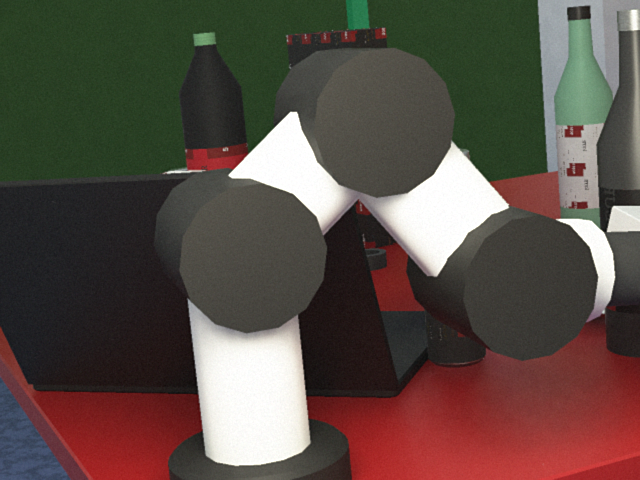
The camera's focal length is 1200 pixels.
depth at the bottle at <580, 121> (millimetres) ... 1560
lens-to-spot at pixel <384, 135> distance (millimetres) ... 768
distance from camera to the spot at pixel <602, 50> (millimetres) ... 2729
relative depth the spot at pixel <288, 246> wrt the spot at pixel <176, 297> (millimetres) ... -249
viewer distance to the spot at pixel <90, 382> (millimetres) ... 1105
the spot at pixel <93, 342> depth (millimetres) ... 1071
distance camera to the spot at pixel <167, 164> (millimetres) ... 4531
